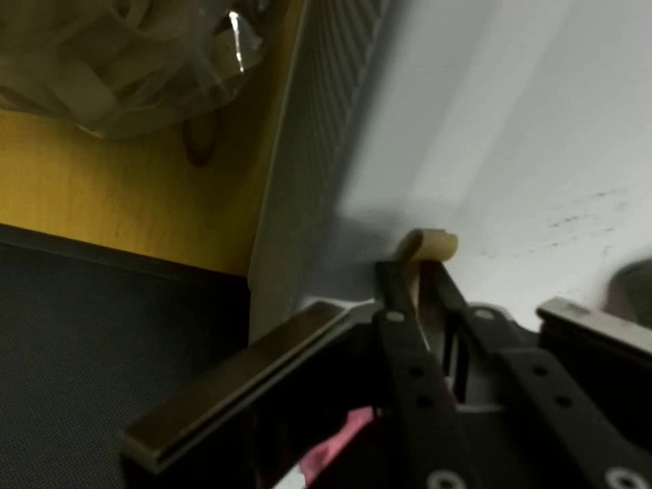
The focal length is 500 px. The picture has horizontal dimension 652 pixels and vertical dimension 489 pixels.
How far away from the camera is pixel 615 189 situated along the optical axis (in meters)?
0.15

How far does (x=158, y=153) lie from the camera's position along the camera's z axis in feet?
1.07

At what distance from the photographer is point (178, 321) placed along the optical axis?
14.82 inches

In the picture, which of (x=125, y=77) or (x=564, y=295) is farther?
(x=564, y=295)

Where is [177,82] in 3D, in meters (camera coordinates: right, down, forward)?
(-0.046, -0.050, 0.156)

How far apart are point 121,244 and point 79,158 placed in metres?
0.07

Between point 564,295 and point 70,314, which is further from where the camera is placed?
point 70,314

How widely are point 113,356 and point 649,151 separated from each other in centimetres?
33.8

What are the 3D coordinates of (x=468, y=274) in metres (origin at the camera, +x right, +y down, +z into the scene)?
(0.049, 0.011, 0.173)

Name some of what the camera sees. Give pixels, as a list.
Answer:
- tan rubber band (435,245)

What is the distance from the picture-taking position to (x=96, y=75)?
0.15 meters

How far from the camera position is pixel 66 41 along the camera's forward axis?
14.1 cm

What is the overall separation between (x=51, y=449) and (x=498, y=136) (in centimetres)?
32.0

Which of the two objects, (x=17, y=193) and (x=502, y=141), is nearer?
(x=502, y=141)

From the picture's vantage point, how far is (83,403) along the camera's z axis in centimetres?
33.1

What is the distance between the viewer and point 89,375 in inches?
13.46

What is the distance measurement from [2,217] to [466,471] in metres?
0.39

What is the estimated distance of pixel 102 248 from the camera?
38.1 cm
